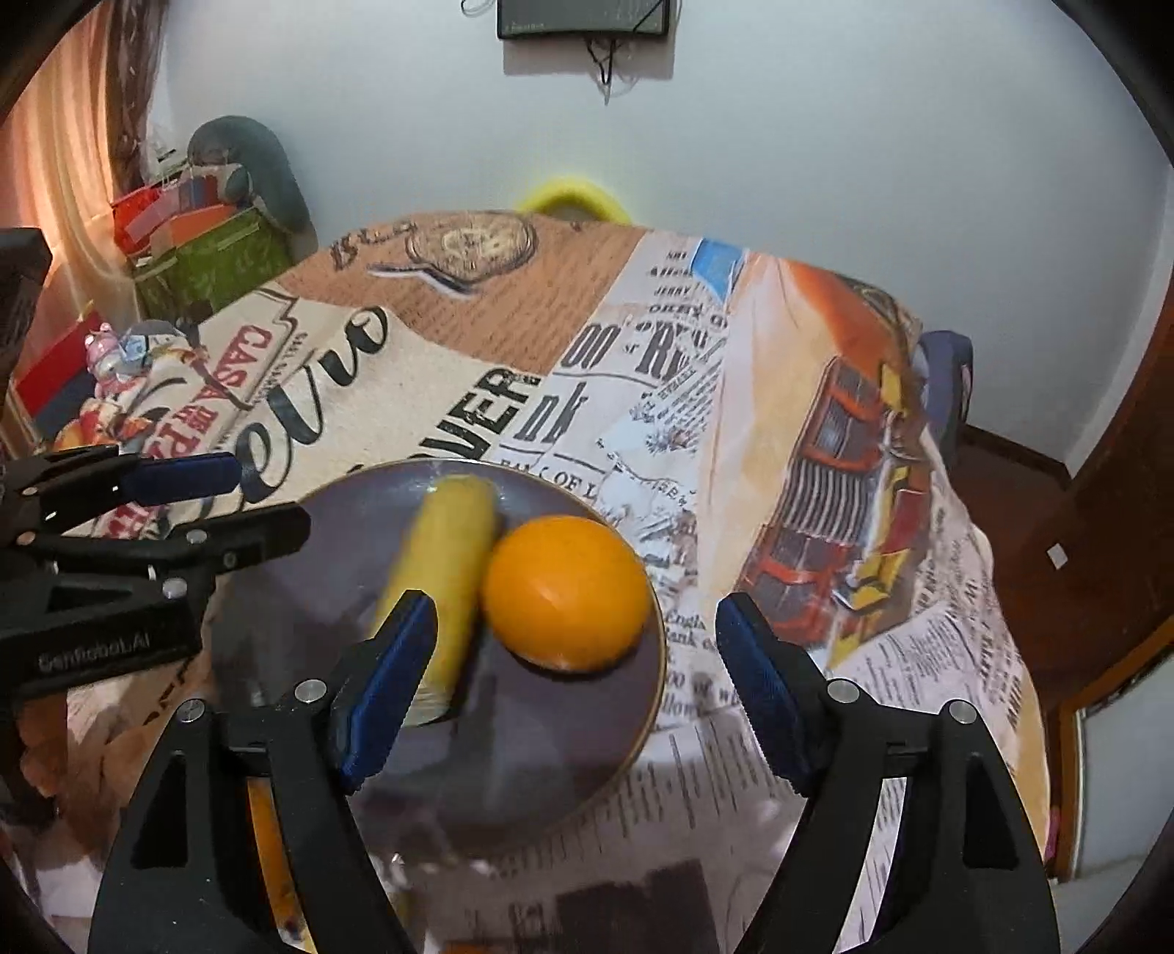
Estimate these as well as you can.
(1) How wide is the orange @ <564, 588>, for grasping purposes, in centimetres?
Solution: About 6cm.
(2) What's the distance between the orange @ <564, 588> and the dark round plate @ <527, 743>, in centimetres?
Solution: 6cm
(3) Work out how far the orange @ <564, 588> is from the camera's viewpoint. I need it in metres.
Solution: About 0.15m from the camera.
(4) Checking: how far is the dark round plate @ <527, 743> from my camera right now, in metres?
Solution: Somewhere near 0.15m.
